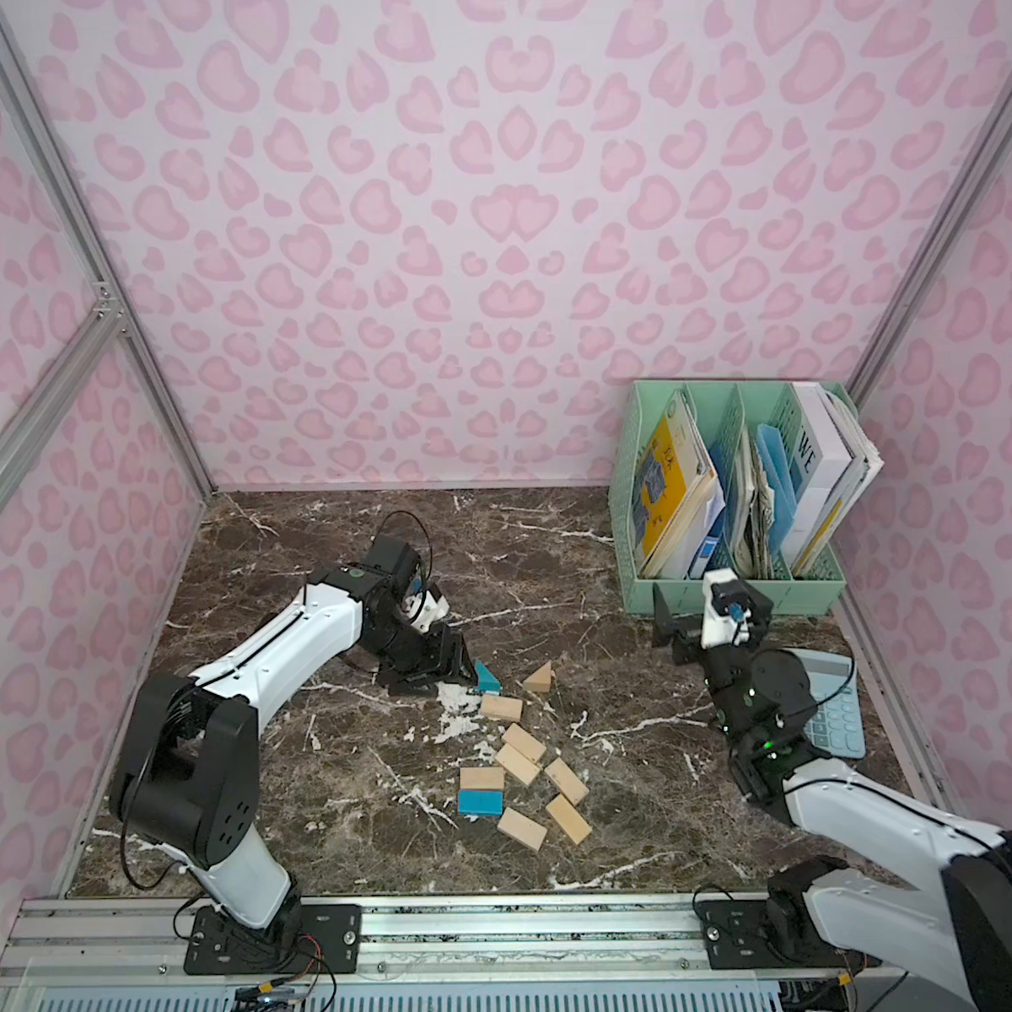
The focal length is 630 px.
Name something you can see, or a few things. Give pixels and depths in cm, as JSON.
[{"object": "wooden triangle block", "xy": [539, 682], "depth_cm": 95.5}, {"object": "wooden block", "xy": [492, 707], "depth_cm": 93.4}, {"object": "white book", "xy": [850, 463], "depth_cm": 89.8}, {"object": "wooden block above teal", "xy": [471, 778], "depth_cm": 86.5}, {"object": "wooden block", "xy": [521, 828], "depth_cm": 82.7}, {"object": "blue folder", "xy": [775, 465], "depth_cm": 91.1}]
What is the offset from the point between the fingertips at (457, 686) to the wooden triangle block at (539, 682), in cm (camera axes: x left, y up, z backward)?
-12.1, -2.0, -10.6
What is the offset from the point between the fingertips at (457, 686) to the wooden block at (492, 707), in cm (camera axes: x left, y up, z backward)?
-5.0, -5.1, -8.6
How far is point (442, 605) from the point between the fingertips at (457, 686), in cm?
10.9
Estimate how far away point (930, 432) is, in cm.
96.1
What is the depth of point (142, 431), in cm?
106.6
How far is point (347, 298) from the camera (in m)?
0.980
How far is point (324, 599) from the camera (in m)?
0.614
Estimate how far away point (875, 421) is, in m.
1.078
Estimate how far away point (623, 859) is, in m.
0.809
